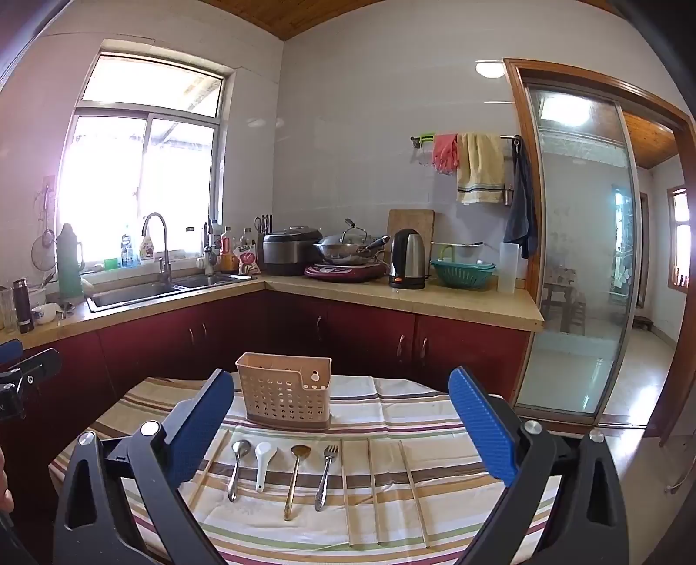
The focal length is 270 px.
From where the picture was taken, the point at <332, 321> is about 104 cm away.
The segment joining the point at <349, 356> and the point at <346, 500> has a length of 70 cm.
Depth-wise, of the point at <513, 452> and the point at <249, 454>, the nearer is the point at <513, 452>.
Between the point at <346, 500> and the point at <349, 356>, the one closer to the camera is the point at <346, 500>.
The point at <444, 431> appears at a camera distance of 48 cm.
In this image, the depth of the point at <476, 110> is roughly 101 cm.
